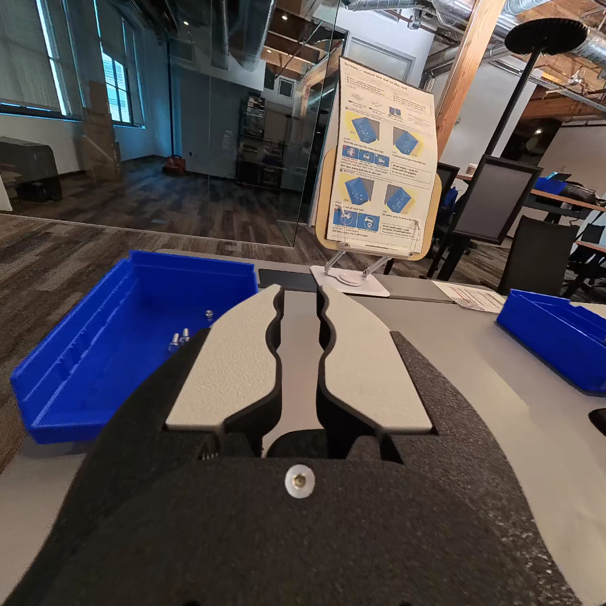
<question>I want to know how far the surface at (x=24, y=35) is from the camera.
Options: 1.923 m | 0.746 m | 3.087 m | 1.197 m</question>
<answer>3.087 m</answer>
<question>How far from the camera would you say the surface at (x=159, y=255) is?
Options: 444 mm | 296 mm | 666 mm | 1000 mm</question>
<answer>444 mm</answer>
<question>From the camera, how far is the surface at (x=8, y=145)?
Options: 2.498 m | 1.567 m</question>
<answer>2.498 m</answer>
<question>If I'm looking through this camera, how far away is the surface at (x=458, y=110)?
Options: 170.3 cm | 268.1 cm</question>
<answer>268.1 cm</answer>
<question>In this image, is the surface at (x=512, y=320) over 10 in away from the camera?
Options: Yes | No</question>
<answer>Yes</answer>
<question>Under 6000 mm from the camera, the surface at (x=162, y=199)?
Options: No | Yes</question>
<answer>Yes</answer>
